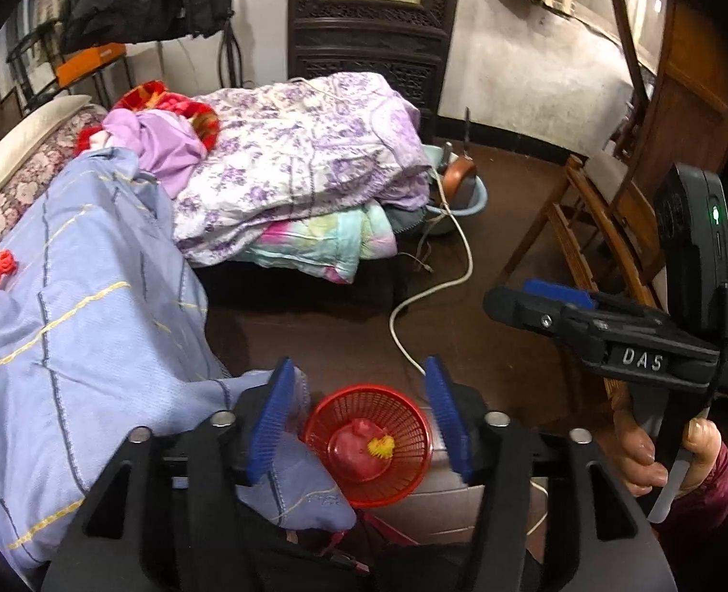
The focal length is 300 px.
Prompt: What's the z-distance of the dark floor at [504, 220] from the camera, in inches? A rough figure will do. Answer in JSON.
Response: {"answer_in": 41}

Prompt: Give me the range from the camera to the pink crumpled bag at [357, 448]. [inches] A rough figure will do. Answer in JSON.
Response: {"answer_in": 22}

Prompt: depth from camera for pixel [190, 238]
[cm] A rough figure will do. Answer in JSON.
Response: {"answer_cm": 46}

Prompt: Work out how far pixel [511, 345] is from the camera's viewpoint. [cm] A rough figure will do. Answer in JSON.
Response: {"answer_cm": 74}

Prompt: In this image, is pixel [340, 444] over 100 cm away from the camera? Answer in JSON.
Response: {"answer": false}

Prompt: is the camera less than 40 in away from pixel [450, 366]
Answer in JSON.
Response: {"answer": true}

